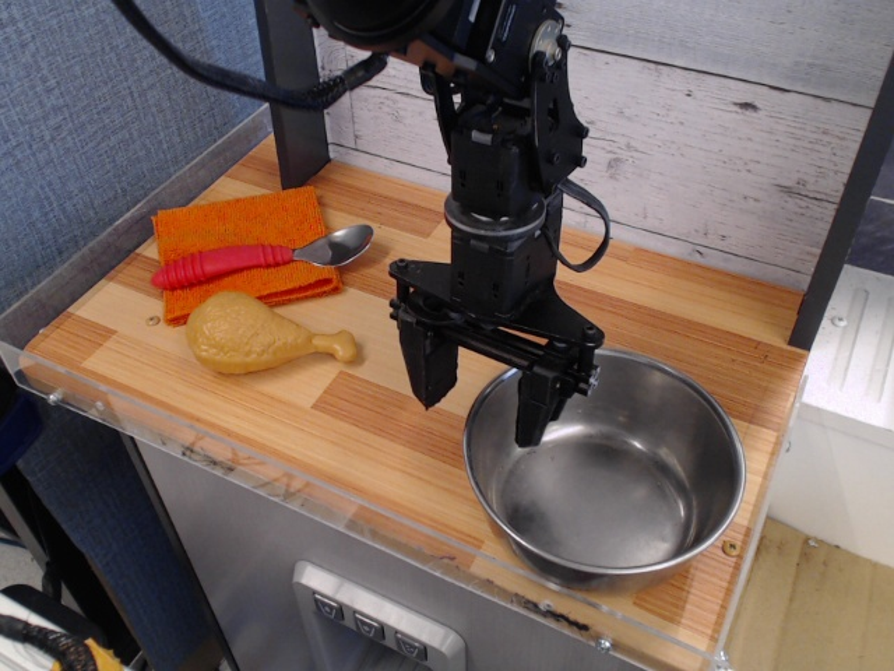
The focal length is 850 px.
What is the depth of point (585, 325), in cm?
34.6
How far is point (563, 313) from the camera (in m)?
0.352
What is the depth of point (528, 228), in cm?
32.3
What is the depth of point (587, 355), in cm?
34.5
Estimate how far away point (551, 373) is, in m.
0.345
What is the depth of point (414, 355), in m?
0.385
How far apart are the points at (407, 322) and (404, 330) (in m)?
0.006
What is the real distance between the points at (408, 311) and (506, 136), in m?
0.103
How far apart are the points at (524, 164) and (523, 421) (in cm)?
11.5
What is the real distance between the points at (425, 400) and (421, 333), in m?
0.040
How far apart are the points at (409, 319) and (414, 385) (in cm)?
3.8
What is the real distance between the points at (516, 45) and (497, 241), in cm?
8.0
